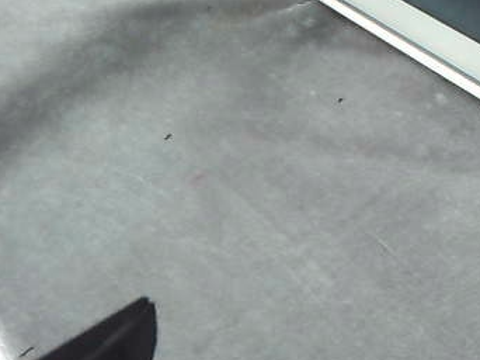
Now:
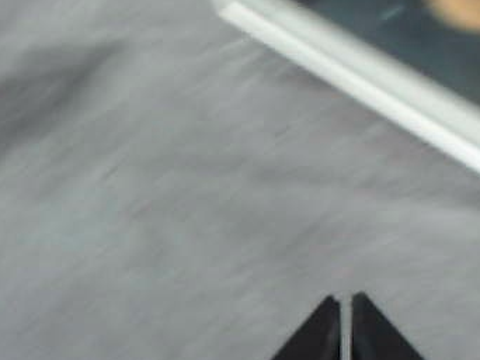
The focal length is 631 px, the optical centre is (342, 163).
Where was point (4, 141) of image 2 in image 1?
[61, 104]
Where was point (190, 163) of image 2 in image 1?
[246, 131]
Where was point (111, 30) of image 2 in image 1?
out of view
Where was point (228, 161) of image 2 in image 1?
[284, 129]
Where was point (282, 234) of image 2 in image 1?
[341, 206]
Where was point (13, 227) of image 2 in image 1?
[70, 191]
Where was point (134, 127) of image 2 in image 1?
[189, 92]
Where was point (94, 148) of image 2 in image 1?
[150, 113]
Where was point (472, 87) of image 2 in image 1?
out of view
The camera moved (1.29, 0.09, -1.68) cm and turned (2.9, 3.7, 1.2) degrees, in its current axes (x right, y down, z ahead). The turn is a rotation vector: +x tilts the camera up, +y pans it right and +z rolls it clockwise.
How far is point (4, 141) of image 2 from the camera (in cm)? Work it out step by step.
Same point in image 1: (61, 104)
Lens distortion: small
Without the rotation = (61, 104) rotated by (-2.9, -3.7, -1.2) degrees = (11, 141)
Disparity in x = 11 - 4 = 7 px, too small to triangulate
Depth by eye ≈ 47.1 cm
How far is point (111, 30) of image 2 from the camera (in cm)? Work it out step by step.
Same point in image 1: out of view, so can't triangulate
Depth by eye ≈ 53.0 cm
